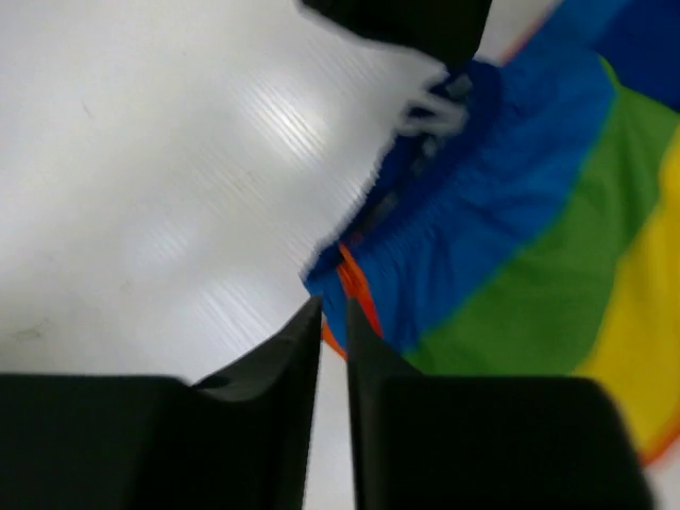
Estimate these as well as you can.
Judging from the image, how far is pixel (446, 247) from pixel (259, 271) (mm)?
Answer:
The segment joining pixel (446, 247) and pixel (259, 271) has a length of 145 millimeters.
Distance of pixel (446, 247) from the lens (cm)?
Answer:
From where the picture was taken, pixel (446, 247) is about 24.6 centimeters away.
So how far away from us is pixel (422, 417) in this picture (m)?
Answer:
From the lens, pixel (422, 417) is about 0.032 meters away.
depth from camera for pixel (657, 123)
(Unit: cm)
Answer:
Measured from the camera, pixel (657, 123) is 22.8 centimeters away.
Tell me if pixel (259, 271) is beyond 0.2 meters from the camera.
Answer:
yes
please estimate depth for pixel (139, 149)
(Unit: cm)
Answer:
The camera is separated from pixel (139, 149) by 32.7 centimeters.
